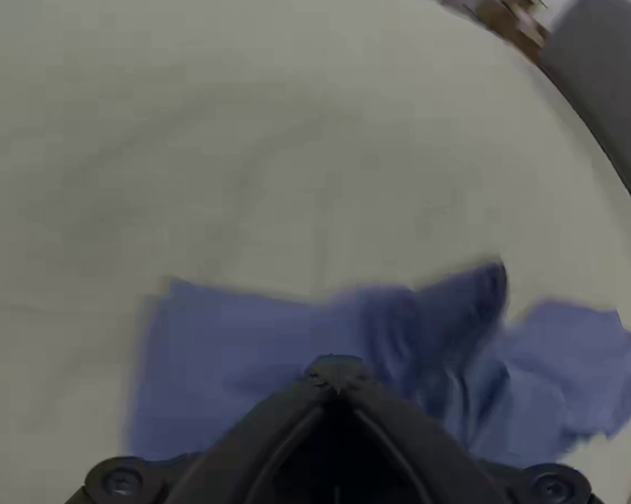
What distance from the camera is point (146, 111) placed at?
21.7cm

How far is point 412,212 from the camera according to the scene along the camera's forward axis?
0.24m

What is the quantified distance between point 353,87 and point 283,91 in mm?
86

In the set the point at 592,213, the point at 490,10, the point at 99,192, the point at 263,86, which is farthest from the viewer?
the point at 490,10

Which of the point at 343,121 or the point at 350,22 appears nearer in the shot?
the point at 343,121

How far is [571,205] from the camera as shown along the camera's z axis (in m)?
0.35

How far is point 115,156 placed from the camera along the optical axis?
0.631 ft

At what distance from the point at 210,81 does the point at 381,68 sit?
228mm

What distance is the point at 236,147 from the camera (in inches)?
8.71

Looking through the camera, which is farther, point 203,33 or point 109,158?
point 203,33

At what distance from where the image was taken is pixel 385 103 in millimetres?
312

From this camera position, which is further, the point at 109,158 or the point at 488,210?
the point at 488,210

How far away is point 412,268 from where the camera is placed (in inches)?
8.40

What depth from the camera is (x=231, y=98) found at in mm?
247

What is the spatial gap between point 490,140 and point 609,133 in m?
0.78

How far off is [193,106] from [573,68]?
50.71 inches

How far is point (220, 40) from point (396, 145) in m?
0.24

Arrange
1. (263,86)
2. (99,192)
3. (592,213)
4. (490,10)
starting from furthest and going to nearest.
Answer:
(490,10) > (592,213) > (263,86) > (99,192)

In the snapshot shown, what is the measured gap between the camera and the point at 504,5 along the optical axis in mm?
3542

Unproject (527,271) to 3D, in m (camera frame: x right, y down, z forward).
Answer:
(0.198, 0.023, 0.249)

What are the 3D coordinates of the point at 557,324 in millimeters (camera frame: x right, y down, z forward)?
(224, 74, 231)

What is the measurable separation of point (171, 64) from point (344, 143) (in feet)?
0.63

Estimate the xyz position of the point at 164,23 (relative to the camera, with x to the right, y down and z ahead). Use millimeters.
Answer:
(-195, -273, 288)
